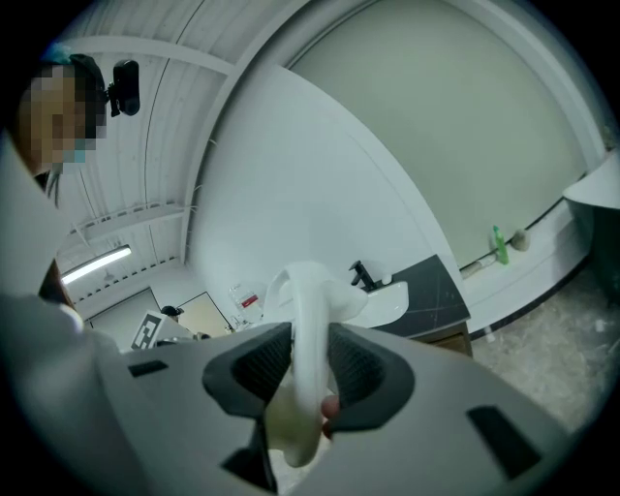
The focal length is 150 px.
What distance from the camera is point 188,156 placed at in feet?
3.81

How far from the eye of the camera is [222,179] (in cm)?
127.5

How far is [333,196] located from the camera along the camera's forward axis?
803mm

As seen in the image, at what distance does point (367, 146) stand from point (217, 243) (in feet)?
6.13

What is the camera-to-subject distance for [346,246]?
0.85 metres

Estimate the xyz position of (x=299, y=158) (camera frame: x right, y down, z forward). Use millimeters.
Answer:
(-69, -559, 830)

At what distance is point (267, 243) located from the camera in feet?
3.90

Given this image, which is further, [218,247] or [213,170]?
[218,247]

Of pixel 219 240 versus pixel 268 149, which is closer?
pixel 268 149

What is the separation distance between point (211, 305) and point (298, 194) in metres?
2.95

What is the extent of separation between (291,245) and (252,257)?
523mm

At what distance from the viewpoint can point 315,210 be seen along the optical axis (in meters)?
0.89

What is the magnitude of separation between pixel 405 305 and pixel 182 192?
8.136ft

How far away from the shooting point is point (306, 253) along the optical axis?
1015mm

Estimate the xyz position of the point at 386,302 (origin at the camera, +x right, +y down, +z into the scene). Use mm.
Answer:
(331, 242, 581)

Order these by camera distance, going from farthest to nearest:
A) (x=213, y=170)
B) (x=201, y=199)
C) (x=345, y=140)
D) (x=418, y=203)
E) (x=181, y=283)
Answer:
(x=181, y=283) → (x=201, y=199) → (x=213, y=170) → (x=345, y=140) → (x=418, y=203)

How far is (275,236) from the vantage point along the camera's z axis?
112.2 centimetres

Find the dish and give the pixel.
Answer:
(305, 334)
